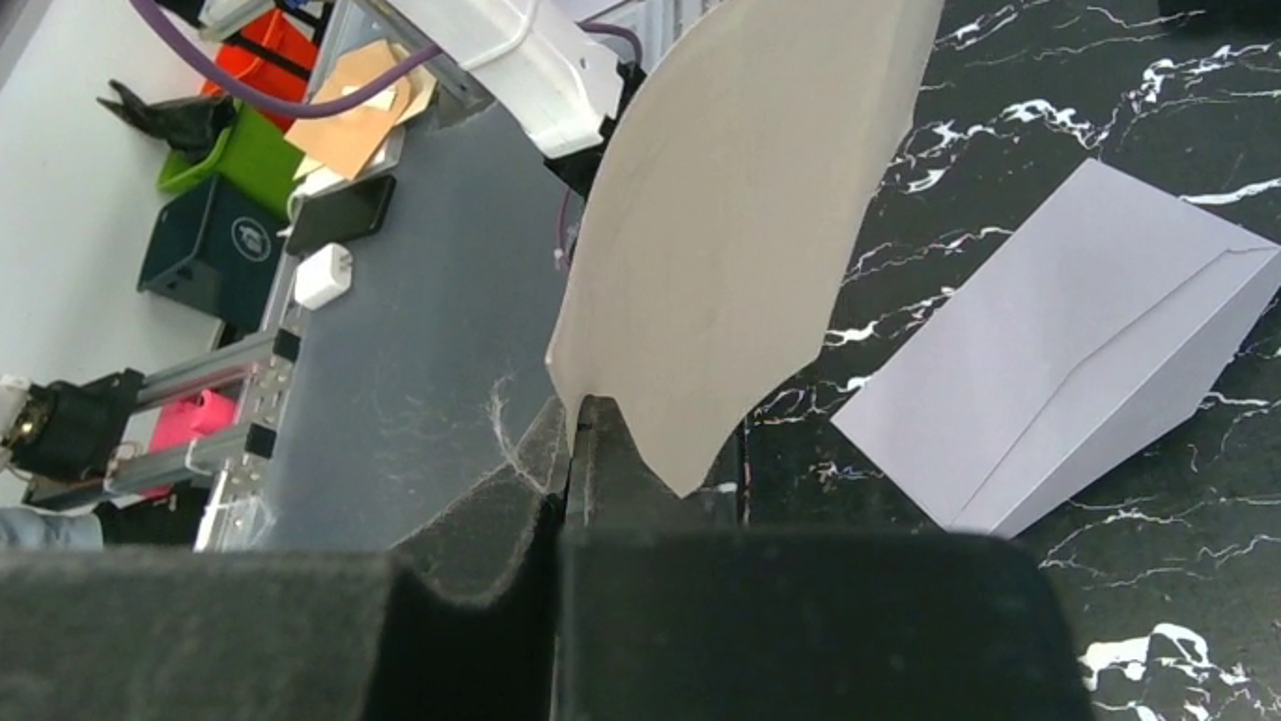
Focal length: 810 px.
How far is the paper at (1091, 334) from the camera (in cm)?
43.4
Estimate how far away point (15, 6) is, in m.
2.113
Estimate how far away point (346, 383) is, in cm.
78.9
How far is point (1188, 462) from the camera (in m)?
0.385
